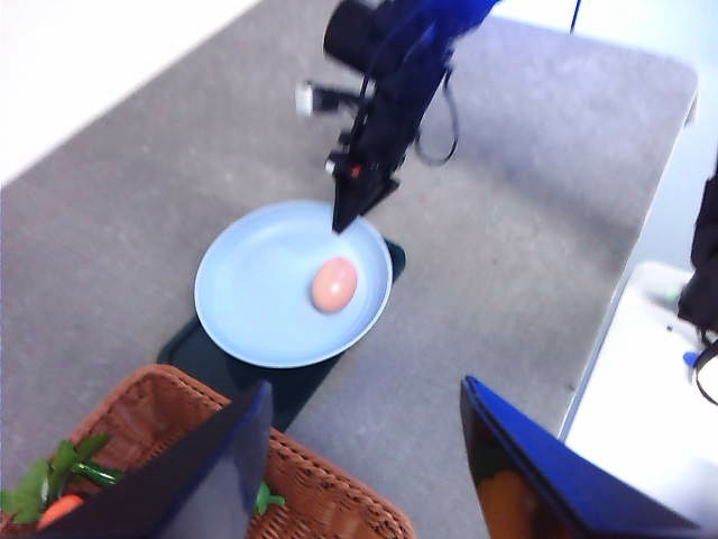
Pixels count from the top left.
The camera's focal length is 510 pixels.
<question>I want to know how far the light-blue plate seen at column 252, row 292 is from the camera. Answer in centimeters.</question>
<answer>59 cm.</answer>
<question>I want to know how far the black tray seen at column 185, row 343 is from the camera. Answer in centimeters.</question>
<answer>55 cm.</answer>
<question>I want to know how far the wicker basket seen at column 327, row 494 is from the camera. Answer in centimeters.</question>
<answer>41 cm.</answer>
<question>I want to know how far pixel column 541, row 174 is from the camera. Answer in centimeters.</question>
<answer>69 cm.</answer>
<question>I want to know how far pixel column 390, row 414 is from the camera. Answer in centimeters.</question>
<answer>50 cm.</answer>
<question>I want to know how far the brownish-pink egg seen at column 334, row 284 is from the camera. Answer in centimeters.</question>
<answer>55 cm.</answer>
